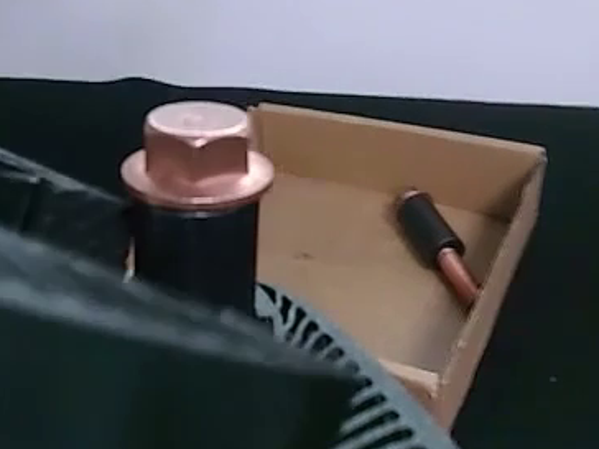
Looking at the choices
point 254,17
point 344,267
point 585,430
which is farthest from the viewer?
point 254,17

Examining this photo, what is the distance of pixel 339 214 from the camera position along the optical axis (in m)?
0.41

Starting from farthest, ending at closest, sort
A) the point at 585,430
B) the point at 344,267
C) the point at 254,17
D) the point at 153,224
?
1. the point at 254,17
2. the point at 344,267
3. the point at 585,430
4. the point at 153,224

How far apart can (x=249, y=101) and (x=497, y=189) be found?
205mm

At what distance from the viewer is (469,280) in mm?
348

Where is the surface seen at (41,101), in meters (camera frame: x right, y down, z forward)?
(-0.193, -0.092, 0.539)

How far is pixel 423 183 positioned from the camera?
1.303ft

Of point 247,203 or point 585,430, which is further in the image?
point 585,430

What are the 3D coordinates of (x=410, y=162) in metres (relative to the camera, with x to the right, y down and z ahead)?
(0.057, -0.033, 0.394)

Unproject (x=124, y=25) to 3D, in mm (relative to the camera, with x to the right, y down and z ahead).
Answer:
(-124, -142, 515)

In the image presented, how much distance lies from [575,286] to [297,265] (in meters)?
0.13

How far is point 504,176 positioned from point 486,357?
9.5 cm

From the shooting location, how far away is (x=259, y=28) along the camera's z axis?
0.49 meters

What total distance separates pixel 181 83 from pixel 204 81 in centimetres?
1.8

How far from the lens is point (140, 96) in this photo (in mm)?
528

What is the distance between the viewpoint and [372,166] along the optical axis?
407mm

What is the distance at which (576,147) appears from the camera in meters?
0.44

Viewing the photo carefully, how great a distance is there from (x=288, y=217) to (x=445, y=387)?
0.530ft

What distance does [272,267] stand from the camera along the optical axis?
1.253 feet

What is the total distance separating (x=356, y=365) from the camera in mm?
108

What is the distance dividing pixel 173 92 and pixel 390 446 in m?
0.46

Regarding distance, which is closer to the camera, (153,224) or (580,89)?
(153,224)

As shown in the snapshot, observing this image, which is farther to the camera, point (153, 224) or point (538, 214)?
point (538, 214)
